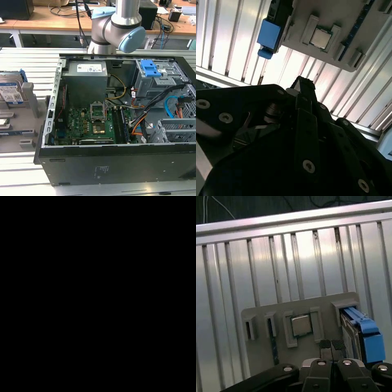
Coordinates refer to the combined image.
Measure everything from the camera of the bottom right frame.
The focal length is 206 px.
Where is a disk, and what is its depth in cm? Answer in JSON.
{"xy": [364, 334], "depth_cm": 21.4}
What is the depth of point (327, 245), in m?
0.375
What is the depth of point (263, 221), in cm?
37.1
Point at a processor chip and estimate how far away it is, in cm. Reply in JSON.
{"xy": [300, 325], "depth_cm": 35.0}
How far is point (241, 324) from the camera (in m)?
0.365
